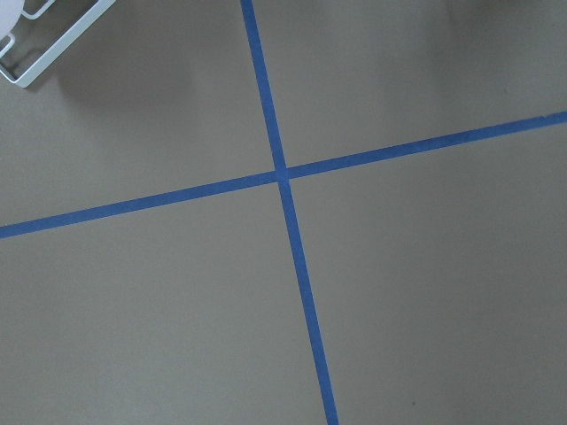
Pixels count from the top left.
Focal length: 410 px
Question: Point (370, 411) is how far from the camera, in cm? Number only.
Answer: 36.2

Question: In this picture, how far from the camera is point (547, 292), in cm? Number only.
Answer: 36.0

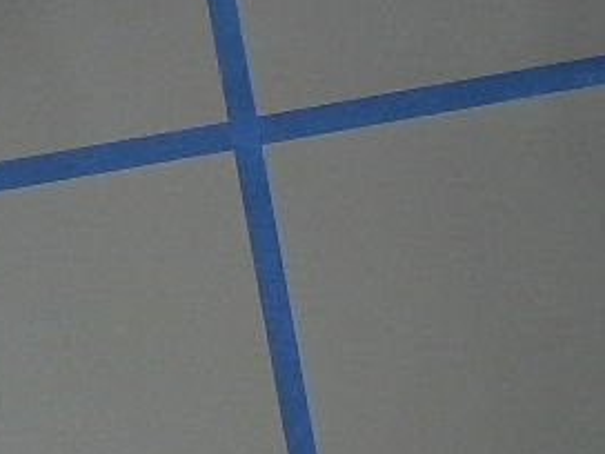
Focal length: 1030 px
Question: Point (230, 450) is how far from the camera, in cm? Number only.
Answer: 35.9

Question: In this picture, how far from the camera is point (552, 147), in cm? Number only.
Answer: 36.5

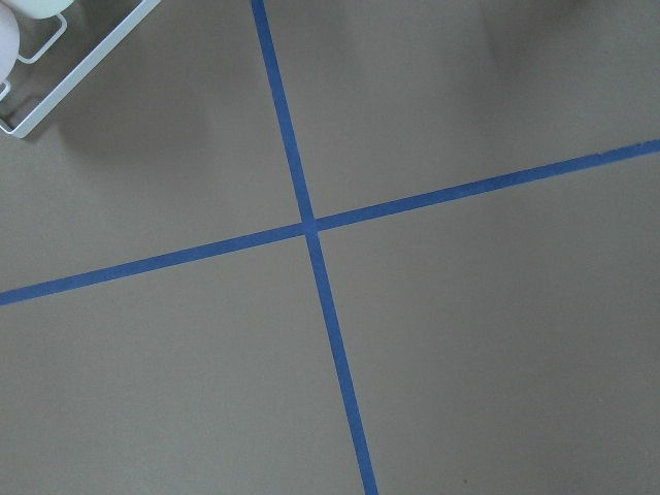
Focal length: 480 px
Question: Point (578, 69) is how far from the camera, in cm? Number only.
Answer: 37.5

Question: In this picture, how far from the camera is point (318, 447), in cm? Number only.
Answer: 37.2

